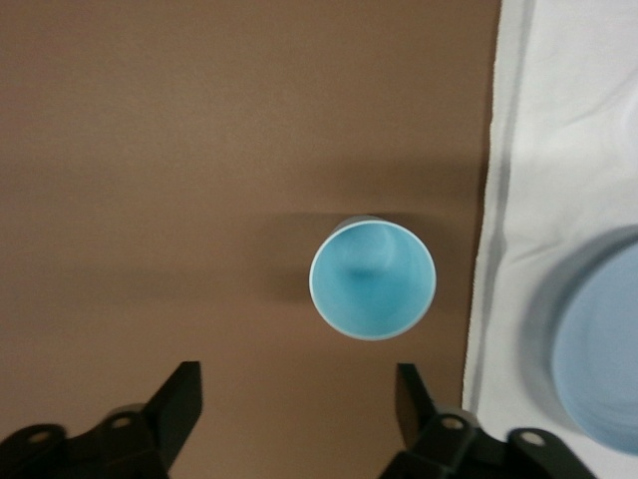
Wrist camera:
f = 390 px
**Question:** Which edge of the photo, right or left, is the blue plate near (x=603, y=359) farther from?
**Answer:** left

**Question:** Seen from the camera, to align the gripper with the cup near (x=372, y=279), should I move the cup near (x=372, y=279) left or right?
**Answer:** left

